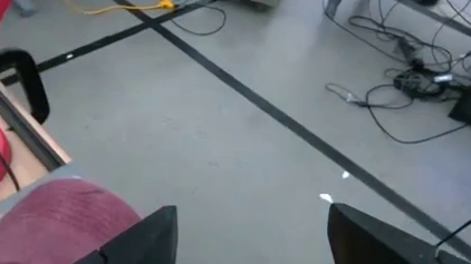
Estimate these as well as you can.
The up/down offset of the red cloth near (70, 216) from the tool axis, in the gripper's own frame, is 0.07 meters down.
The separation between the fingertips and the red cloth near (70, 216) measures 0.18 meters.
